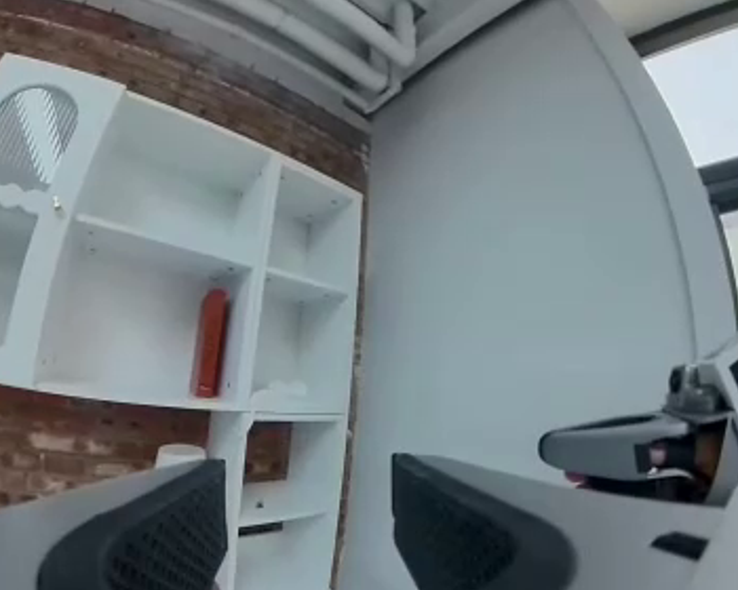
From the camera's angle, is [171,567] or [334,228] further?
[334,228]

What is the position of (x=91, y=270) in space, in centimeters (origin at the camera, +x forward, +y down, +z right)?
(60.8, -7.1, -67.7)

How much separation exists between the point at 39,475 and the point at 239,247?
0.79 meters

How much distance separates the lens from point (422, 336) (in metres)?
1.10

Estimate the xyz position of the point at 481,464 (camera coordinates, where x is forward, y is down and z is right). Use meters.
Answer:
(0.830, 0.474, 0.333)

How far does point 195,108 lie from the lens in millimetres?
925

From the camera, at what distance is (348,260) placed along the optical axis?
35.90 inches

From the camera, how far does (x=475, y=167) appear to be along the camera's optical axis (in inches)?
42.97

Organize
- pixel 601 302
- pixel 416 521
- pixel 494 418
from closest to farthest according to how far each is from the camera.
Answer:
pixel 416 521 < pixel 601 302 < pixel 494 418

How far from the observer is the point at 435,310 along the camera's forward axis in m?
1.08

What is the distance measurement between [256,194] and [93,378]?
24.71 inches

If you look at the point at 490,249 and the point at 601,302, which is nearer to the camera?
the point at 601,302

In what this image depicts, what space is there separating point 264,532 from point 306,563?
0.17 meters

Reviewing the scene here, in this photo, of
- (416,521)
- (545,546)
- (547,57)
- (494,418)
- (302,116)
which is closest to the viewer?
(545,546)

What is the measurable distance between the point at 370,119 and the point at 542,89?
36.27 inches

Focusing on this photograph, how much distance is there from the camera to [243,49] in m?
1.06

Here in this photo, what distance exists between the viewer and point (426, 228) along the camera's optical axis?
1.20m

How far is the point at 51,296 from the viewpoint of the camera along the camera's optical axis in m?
0.39

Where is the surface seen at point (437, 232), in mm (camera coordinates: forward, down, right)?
(1153, -224, 249)

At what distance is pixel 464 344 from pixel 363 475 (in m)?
0.63

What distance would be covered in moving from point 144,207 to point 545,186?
1140 millimetres

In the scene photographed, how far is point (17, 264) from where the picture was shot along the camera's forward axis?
0.35 meters

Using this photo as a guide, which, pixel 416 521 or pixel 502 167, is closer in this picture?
pixel 416 521
